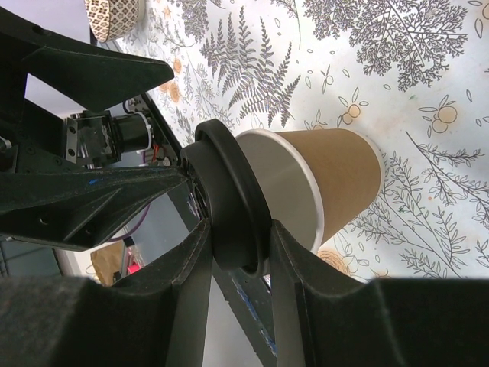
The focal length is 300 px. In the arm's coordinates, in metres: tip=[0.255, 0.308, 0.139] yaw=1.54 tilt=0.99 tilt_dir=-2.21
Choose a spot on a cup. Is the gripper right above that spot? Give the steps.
Cup: pixel (319, 176)
Going straight down, the gripper lands at: (375, 174)
Gap right in the image ≈ 0.010 m, after correcting for the viewing angle (in raw pixels, the point is left of the landing spot)
Gap up in the image ≈ 0.019 m
Image right, in the arm's axes = (cos(yaw), sin(yaw)) = (cos(1.54), sin(1.54)) = (0.031, 1.000)
Image up, in the arm's axes = (-sin(yaw), cos(yaw)) = (-1.000, 0.031)
Move = gap right × image right + gap up × image up = 0.010 × (0.031, 1.000) + 0.019 × (-1.000, 0.031) = (-0.019, 0.011) m
Goal = tip + move = (0.255, 0.308) + (-0.019, 0.011) = (0.236, 0.319) m
Distance to move = √((-0.019)² + 0.011²) = 0.022 m
Lined up (within 0.02 m)? 0.022 ≥ 0.02, so no
